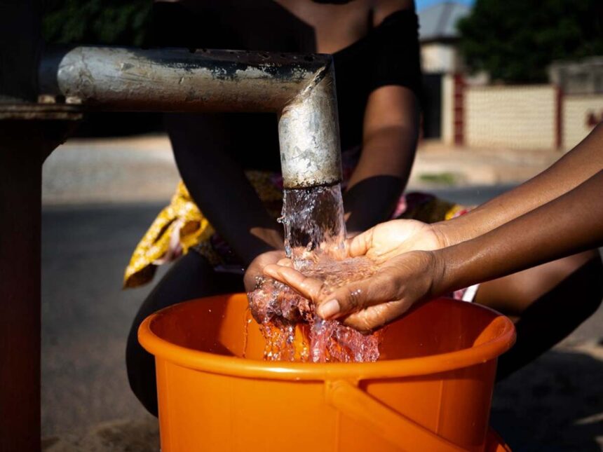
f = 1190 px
the galvanized steel pipe seen at (213, 93) grasp width = 5.1 centimeters
length of the bucket rim seen at (323, 369) = 30.0 centimeters
point-to-point distance the bucket rim seen at (323, 369)–the orange plastic bucket seen at (326, 394) = 2.3 centimeters
distance camera to the galvanized steel pipe seen at (213, 93) = 99.8 centimeters
